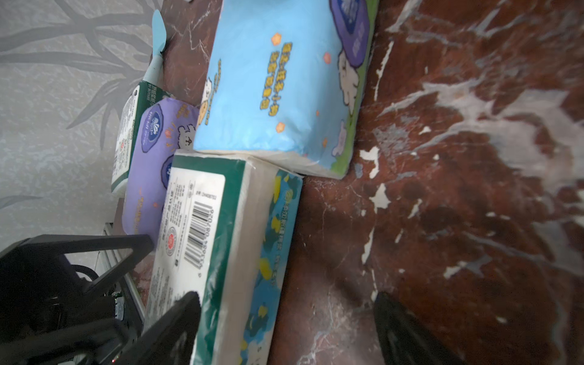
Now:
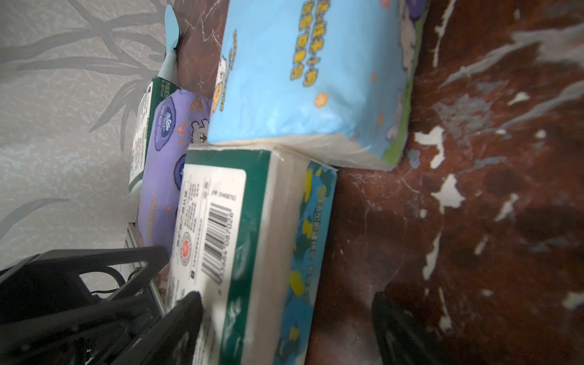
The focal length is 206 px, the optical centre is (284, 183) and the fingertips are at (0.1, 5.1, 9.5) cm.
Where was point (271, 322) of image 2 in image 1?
[243, 299]
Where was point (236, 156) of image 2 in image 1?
[217, 163]
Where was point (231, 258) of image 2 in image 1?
[210, 247]
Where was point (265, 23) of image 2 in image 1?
[243, 60]
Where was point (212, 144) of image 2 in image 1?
[197, 152]
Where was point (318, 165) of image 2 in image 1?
[285, 172]
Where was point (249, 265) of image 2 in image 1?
[225, 252]
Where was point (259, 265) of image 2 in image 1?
[233, 252]
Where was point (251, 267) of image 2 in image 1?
[227, 254]
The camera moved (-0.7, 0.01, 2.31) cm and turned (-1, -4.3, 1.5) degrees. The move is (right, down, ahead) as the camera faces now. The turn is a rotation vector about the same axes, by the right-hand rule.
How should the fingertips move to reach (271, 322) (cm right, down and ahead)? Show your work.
Match in image 1: (243, 299)
Lens distortion: small
With the camera's turn undone = (243, 299) rotated by (1, 4.3, -1.5) degrees = (262, 294)
Parallax in y = 294 - 322 = -28 px
Pixels from centre = 294 - 183 = 111 px
Depth = (focal length * move down - pixels from centre * move ahead) / parallax = (206 * 0.01 - 111 * 2.31) / (-28) = (2.06 - 256.41) / (-28) = -254.35 / (-28) = 9.1 cm
Right of the camera ~ -0.6 cm
Down from the camera ~ 5.7 cm
Offset = (right, down, depth) - fingertips = (-0.6, 5.7, 9.1) - (0.1, 5.1, 9.5) = (-0.7, 0.6, -0.4) cm
Would closing now pinch that exact spot? yes
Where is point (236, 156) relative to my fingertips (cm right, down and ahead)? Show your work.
Match in image 1: (217, 163)
Lens distortion: small
With the camera's turn undone = (217, 163) rotated by (1, 4.3, -1.5) degrees = (233, 161)
Parallax in y = 161 - 156 = 5 px, too small to triangulate
Estimated depth ~ 9.5 cm
Right of the camera = (x - centre x) * depth / focal length = (236 - 284) * 9.5 / 206 = -2.2 cm
Down from the camera = (y - centre y) * depth / focal length = (156 - 183) * 9.5 / 206 = -1.2 cm
Offset = (right, down, depth) - fingertips = (-2.2, -1.2, 9.5) - (0.1, 5.1, 9.5) = (-2.3, -6.3, 0.0) cm
Would closing now pinch that exact spot? no
